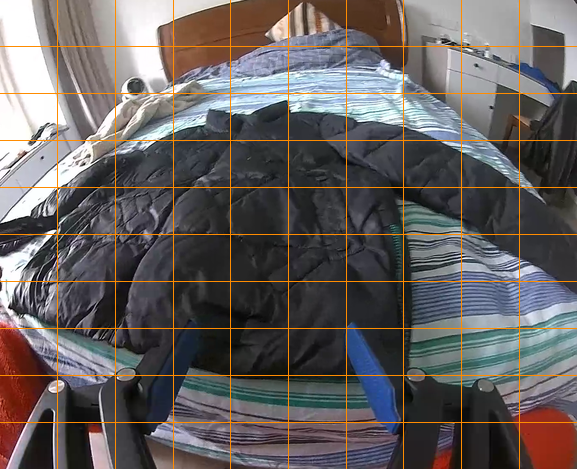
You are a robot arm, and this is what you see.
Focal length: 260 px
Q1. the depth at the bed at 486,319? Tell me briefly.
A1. Estimated at 19.4 centimeters.

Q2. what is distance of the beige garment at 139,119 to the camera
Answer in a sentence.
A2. I'd estimate 72.5 centimeters.

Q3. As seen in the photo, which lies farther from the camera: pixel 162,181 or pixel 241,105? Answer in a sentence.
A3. Pixel 241,105 is deeper.

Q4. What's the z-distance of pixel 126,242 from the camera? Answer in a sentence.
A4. That's 25.7 centimeters.

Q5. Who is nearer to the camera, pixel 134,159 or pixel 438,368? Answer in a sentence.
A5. The closer one is pixel 438,368.

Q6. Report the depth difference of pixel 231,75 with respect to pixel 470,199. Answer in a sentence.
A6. Pixel 231,75 is 107.0 centimeters farther back.

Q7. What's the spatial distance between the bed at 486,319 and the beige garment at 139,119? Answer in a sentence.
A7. That's roughly 99.4 centimeters.

